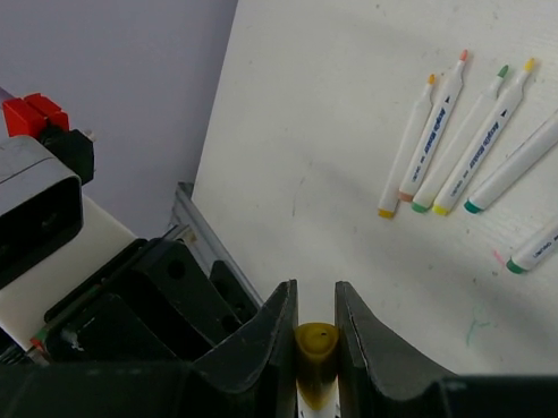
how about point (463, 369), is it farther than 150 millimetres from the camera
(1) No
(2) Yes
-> 2
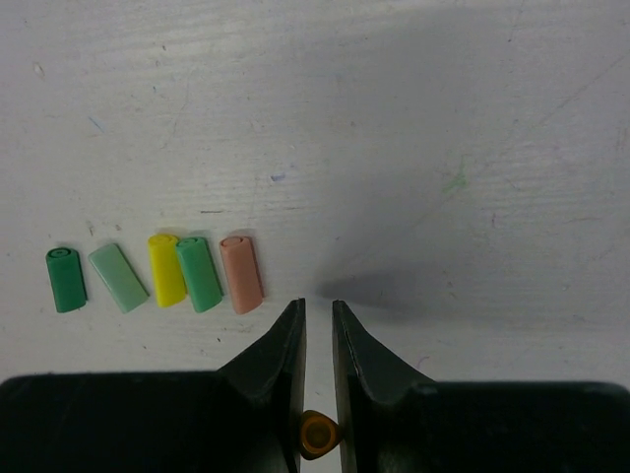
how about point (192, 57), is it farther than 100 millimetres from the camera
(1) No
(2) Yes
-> 2
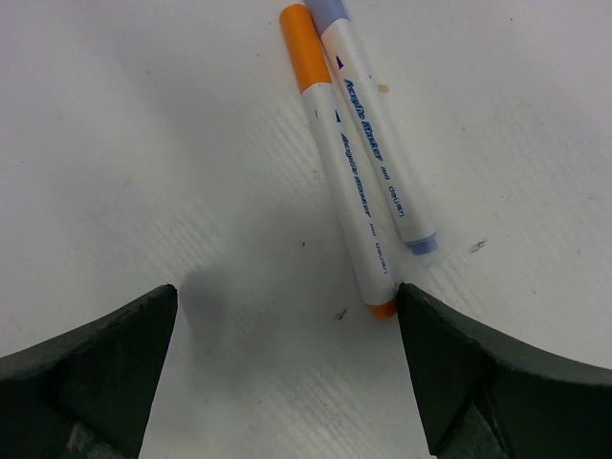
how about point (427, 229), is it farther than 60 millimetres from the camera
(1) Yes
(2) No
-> 1
